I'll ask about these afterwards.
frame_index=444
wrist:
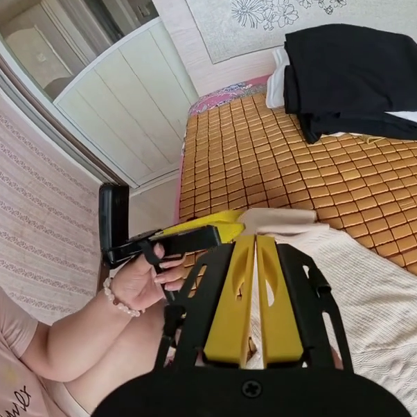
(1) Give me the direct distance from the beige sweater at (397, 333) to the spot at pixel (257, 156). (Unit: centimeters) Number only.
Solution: 42.3
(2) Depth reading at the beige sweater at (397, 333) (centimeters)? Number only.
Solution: 13.9
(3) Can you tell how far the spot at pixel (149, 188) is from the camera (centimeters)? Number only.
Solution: 148.4
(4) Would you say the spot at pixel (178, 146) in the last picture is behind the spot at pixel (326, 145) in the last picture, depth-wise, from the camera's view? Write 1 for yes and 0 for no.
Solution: 1
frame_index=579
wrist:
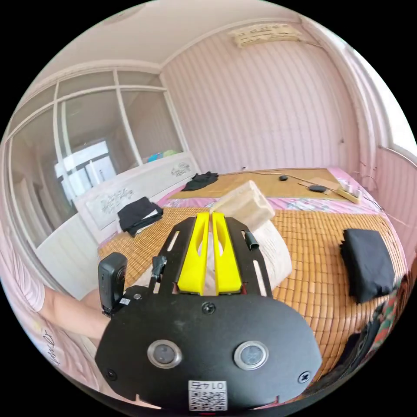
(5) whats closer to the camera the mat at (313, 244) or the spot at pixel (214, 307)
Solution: spot at pixel (214, 307)
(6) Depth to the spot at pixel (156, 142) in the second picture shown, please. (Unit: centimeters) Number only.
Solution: 190.9
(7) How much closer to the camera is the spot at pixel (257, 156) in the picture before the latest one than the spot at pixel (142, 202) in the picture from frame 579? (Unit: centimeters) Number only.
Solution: 46.2
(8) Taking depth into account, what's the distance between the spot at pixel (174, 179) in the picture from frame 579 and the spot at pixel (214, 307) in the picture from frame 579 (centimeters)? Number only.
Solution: 174.2
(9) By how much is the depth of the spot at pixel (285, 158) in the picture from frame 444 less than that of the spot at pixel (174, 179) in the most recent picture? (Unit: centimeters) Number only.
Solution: 125.2
